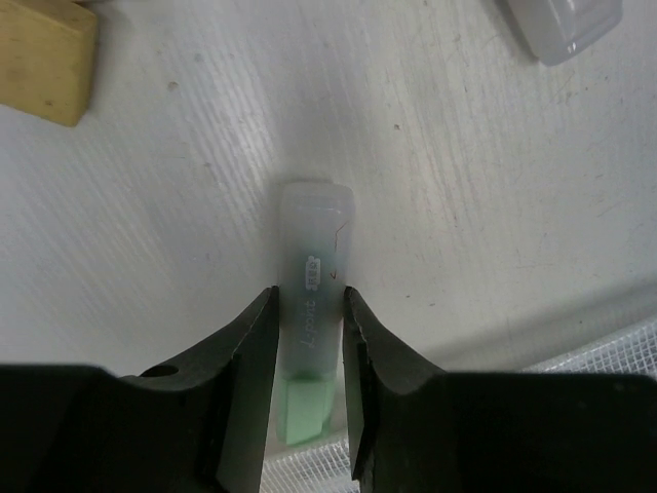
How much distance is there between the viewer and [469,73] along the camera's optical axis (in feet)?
0.405

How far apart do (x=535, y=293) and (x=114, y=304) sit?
170mm

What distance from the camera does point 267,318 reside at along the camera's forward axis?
11.0cm

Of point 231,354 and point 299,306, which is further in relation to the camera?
point 299,306

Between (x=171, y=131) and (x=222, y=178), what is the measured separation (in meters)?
0.022

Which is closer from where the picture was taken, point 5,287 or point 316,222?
point 316,222

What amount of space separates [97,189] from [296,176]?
72 mm

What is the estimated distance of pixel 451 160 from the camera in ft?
0.445

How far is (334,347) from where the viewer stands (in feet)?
0.529

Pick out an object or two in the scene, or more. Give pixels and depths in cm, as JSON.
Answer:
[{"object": "green highlighter", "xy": [311, 221], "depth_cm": 13.7}]

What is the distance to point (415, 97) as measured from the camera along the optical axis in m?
0.127

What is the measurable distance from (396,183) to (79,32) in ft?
0.331

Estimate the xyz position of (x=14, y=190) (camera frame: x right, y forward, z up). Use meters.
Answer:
(-0.113, 0.144, 0.022)

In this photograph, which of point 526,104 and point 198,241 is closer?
point 526,104

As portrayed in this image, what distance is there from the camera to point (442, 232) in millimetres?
147

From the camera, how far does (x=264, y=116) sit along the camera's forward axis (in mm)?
131

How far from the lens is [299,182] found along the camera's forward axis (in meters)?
0.140

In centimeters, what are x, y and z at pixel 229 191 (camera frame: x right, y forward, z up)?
(-3.5, 14.2, 2.2)
